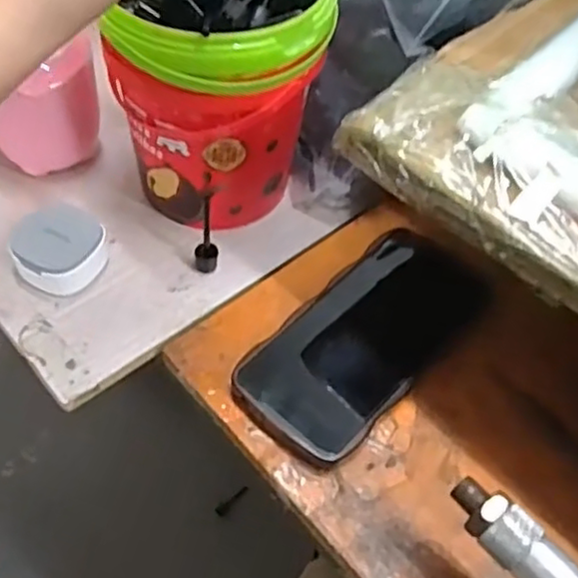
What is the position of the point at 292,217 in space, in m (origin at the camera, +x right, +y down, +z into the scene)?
(0.002, -0.051, 0.482)

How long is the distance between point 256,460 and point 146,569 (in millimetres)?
763

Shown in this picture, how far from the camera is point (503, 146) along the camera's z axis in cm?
30.9

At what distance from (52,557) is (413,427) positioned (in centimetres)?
84.1

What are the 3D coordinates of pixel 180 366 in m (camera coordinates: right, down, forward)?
(-0.064, 0.046, 0.396)

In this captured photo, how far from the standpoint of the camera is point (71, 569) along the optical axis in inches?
40.05

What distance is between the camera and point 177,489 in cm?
107.2

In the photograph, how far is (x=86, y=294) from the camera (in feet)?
1.385

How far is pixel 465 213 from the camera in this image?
0.312 meters

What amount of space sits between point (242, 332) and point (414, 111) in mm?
163

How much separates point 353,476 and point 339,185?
209 millimetres

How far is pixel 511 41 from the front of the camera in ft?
1.259

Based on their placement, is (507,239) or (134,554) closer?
(507,239)

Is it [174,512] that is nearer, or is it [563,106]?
[563,106]

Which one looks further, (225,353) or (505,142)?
(225,353)

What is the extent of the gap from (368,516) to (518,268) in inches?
5.83

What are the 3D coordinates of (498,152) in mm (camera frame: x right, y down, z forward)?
(93, -61, 310)

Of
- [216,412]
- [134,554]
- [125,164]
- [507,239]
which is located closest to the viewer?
[507,239]

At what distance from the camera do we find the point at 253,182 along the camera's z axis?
0.442m

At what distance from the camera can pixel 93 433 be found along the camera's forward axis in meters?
1.098

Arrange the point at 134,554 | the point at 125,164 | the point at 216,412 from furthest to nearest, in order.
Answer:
1. the point at 134,554
2. the point at 125,164
3. the point at 216,412

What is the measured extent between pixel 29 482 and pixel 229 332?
2.634 feet

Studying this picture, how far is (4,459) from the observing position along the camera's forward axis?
3.507 ft
